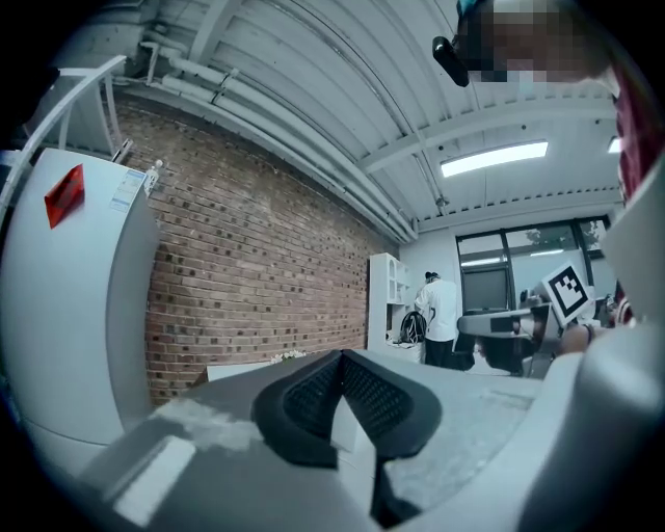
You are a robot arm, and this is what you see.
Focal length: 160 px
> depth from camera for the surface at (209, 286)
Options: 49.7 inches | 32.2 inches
32.2 inches
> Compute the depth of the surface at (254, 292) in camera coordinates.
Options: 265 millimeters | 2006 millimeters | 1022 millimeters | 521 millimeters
1022 millimeters
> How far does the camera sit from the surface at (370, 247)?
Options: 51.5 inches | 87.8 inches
87.8 inches
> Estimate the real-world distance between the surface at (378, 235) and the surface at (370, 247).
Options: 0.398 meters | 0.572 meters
0.398 meters
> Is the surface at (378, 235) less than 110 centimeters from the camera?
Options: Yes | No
No
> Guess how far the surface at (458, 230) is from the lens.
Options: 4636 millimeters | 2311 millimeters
2311 millimeters
